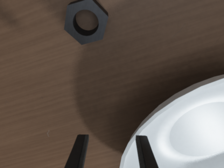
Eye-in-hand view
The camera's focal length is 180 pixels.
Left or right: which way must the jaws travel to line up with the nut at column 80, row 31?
Left.
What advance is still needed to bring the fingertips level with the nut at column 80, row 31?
0.033 m.
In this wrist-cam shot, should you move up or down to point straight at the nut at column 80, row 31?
Up.
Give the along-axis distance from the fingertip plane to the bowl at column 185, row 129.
0.057 m.
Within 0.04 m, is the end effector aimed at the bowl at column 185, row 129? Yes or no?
No.
